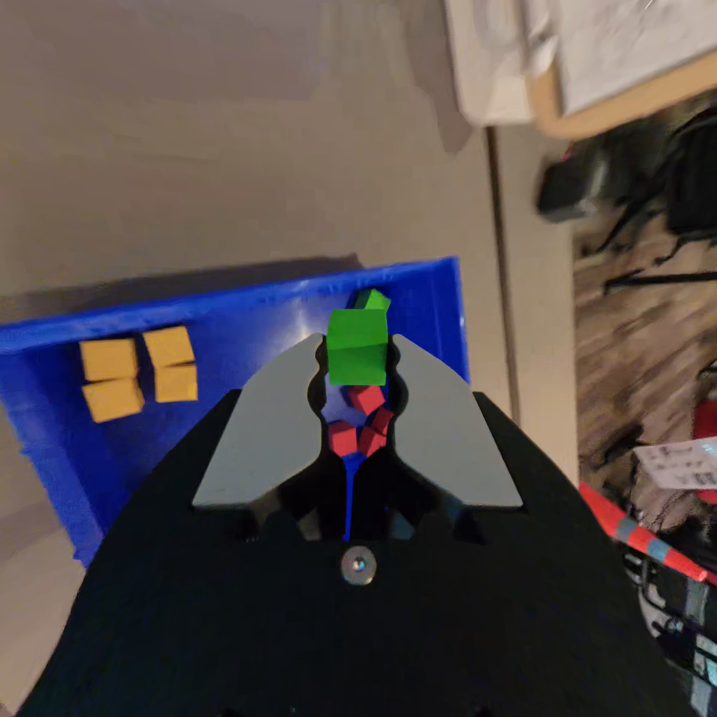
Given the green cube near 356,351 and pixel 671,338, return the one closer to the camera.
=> The green cube near 356,351, by the look of it.
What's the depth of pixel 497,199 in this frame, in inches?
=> Pixel 497,199 sits about 15 inches away.
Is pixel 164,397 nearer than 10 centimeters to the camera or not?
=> No.
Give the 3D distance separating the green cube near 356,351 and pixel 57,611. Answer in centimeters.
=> Somewhere around 32 centimeters.
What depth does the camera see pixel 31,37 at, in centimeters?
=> The camera is 18 centimeters from pixel 31,37.
